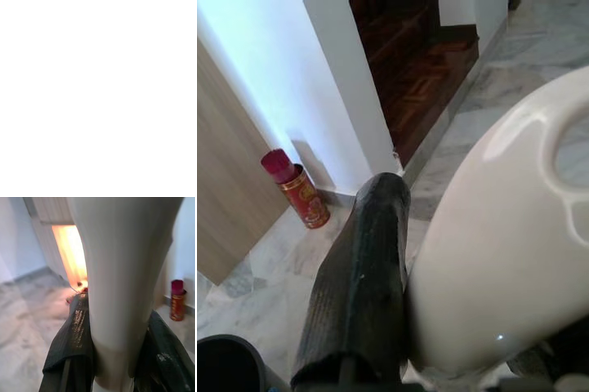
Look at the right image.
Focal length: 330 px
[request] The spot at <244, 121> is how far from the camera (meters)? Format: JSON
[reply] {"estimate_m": 1.112}
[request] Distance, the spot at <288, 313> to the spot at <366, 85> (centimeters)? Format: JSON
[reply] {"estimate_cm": 70.6}
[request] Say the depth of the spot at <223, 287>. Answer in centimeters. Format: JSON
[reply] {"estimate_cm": 112.2}
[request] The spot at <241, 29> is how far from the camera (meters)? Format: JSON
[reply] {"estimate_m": 0.865}
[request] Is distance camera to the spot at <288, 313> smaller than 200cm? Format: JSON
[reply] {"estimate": true}
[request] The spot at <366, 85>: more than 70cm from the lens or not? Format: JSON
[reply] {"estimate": true}
